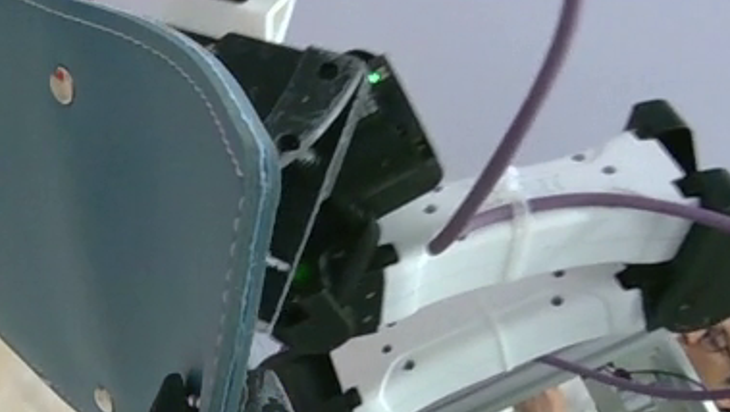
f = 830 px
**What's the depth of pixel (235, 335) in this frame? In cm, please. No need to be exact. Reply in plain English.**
The distance from the camera to pixel (235, 335) is 11 cm.

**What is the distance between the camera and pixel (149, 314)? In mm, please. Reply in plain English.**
In camera coordinates, pixel (149, 314) has a depth of 151 mm.

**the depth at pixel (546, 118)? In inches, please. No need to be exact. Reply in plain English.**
The range from the camera to pixel (546, 118) is 33 in.

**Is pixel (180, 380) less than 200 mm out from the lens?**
yep

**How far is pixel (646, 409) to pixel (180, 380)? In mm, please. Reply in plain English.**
Pixel (646, 409) and pixel (180, 380) are 1135 mm apart.

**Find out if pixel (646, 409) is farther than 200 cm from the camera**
nope

